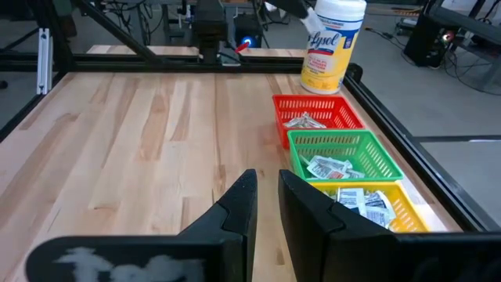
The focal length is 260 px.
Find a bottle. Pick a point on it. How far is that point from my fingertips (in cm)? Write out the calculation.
Where the fingertips would meet: pixel (274, 184), depth ≈ 10.9 cm
Bottle: pixel (331, 42), depth ≈ 56.1 cm
Forward = object depth - fingertip depth = 56.1 - 10.9 = 45.2 cm
Right of the fingertips ≈ 17.0 cm
Down from the fingertips ≈ -23.7 cm
Straight-line distance = √(forward² + right² + down²) = √(45.2² + 17.0² + (-23.7)²) = 53.8 cm
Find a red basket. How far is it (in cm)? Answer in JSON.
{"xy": [329, 109], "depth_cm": 54.2}
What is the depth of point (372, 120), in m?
0.576
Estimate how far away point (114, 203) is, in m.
0.362
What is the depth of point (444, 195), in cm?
40.6
